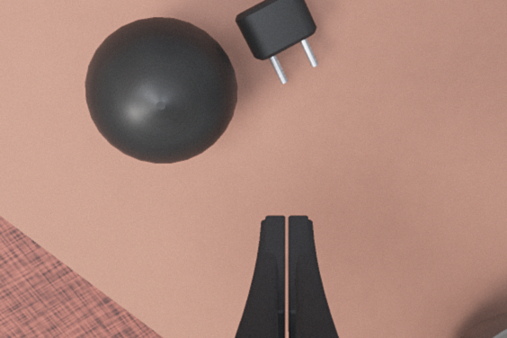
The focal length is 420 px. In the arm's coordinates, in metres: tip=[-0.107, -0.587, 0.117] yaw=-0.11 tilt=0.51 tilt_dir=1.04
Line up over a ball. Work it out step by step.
Ball: pixel (161, 90)
Going straight down, the gripper lands at: (238, 130)
Gap right in the image ~ -0.037 m
Gap up in the image ~ 0.035 m
Image right, in the arm's axes = (cos(yaw), sin(yaw)) = (cos(-0.11), sin(-0.11)) = (0.994, -0.110)
Image up, in the arm's axes = (-sin(yaw), cos(yaw)) = (0.110, 0.994)
Move = gap right * image right + gap up * image up = -0.037 * (0.994, -0.110) + 0.035 * (0.110, 0.994) = (-0.033, 0.039) m
New position = tip + move = (-0.107, -0.587) + (-0.033, 0.039) = (-0.140, -0.548) m
Distance to move = sqrt((-0.033)**2 + 0.039**2) = 0.051 m
Lined up before moving (within 0.02 m)? 0.051 >= 0.02, so no
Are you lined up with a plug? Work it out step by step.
Plug: pixel (278, 28)
Going straight down, the gripper lands at: (238, 130)
Gap right in the image ~ 0.018 m
Gap up in the image ~ 0.057 m
Image right, in the arm's axes = (cos(yaw), sin(yaw)) = (cos(-0.11), sin(-0.11)) = (0.994, -0.110)
Image up, in the arm's axes = (-sin(yaw), cos(yaw)) = (0.110, 0.994)
Move = gap right * image right + gap up * image up = 0.018 * (0.994, -0.110) + 0.057 * (0.110, 0.994) = (0.024, 0.055) m
New position = tip + move = (-0.107, -0.587) + (0.024, 0.055) = (-0.083, -0.532) m
Distance to move = sqrt(0.024**2 + 0.055**2) = 0.060 m
Lined up (within 0.02 m)? 0.060 >= 0.02, so no
